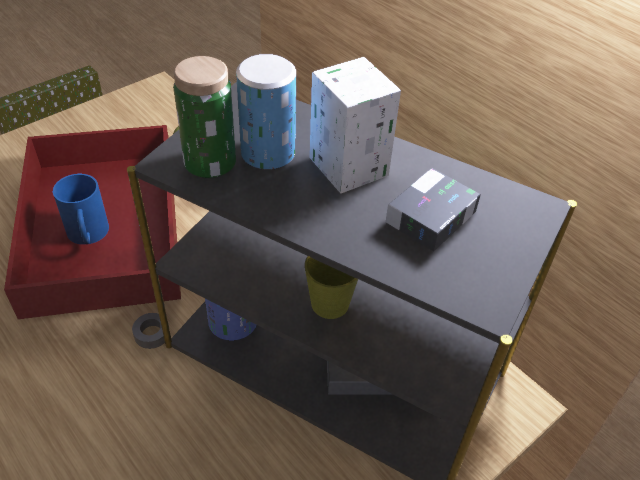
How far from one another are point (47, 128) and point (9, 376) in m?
0.611

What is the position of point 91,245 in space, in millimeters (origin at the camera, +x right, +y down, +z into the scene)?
(-405, 10, 1224)

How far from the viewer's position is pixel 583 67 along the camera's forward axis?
1.081 m

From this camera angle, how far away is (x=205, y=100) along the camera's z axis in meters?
0.731

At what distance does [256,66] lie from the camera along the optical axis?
2.502ft

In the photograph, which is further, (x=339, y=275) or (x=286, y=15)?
(x=286, y=15)

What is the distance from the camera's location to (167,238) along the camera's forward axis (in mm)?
1242

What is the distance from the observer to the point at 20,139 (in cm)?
142.3

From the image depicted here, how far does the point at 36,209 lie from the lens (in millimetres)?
1281

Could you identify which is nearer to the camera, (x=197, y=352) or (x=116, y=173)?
(x=197, y=352)

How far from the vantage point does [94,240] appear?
122.5 cm

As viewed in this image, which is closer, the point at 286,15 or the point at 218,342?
the point at 218,342

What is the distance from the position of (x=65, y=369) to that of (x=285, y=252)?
15.37 inches

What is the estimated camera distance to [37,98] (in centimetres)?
243.8

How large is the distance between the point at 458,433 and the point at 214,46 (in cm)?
283.6

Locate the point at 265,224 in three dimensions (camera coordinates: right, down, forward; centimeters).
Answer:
(-6.0, -1.7, 76.6)

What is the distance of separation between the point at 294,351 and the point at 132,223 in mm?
412
